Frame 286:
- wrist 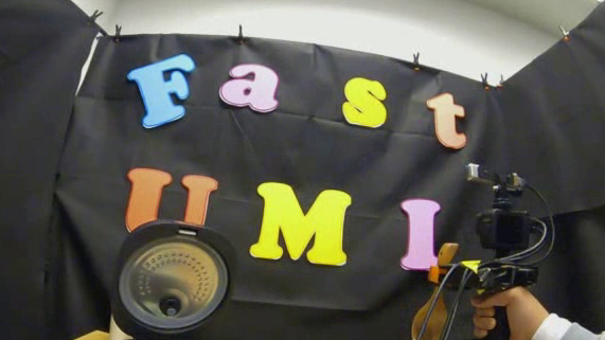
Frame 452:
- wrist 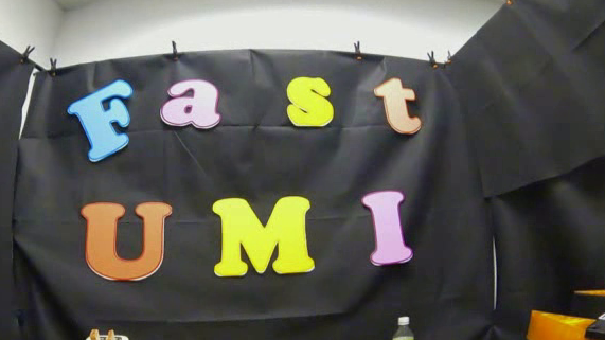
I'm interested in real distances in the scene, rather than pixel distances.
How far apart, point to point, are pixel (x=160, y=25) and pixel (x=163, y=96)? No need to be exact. My estimate is 1.0m.
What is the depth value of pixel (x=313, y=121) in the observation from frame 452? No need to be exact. 1.3m.
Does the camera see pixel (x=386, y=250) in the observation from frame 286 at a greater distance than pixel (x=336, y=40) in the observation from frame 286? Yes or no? no
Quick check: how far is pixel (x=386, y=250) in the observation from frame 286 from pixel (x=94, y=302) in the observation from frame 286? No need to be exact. Straight line: 1.1m.
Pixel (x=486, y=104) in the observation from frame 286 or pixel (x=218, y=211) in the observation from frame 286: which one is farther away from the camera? Pixel (x=486, y=104) in the observation from frame 286 is the more distant one.
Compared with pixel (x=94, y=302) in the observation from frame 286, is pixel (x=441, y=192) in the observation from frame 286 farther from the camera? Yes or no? yes
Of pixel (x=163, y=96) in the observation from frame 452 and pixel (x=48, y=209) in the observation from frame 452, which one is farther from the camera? My answer is pixel (x=163, y=96) in the observation from frame 452.
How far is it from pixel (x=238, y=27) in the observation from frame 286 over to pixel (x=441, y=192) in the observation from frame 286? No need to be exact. The distance is about 1.2m.
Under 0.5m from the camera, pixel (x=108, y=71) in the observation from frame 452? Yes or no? no
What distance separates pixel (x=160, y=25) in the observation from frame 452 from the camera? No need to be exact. That's 1.8m.
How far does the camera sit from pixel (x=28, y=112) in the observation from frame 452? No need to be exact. Looks like 1.0m.
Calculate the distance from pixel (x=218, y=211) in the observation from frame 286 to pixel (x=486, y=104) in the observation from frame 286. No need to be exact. It's about 1.4m.
